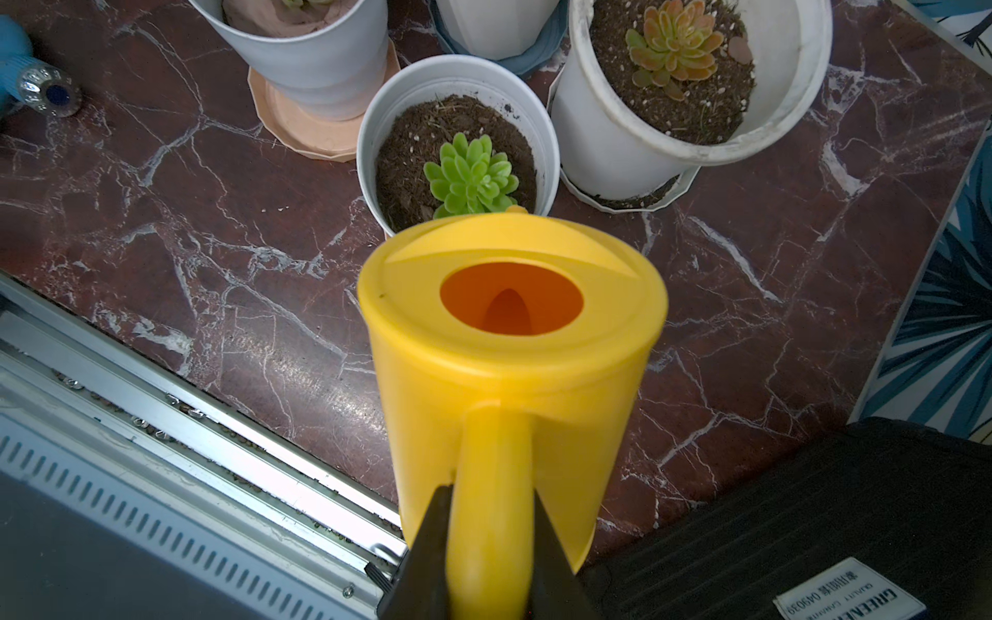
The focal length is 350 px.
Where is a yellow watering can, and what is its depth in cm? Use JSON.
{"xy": [542, 360], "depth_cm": 7.6}
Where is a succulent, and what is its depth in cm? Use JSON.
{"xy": [677, 44], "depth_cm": 23.9}
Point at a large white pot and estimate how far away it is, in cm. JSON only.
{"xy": [449, 74], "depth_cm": 23.7}
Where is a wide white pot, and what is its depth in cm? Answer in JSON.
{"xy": [325, 67], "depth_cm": 24.4}
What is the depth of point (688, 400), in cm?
35.7
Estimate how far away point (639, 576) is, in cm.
29.8
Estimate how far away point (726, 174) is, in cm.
36.7
